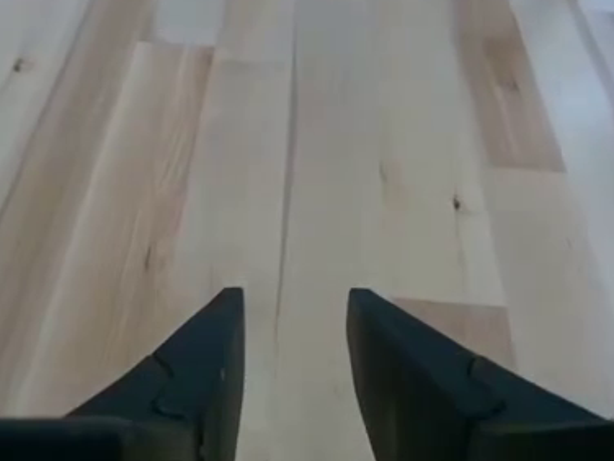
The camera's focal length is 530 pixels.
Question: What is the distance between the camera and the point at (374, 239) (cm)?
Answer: 23.4cm

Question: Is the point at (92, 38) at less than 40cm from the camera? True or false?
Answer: true

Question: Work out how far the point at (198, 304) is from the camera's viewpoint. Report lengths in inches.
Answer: 8.2in

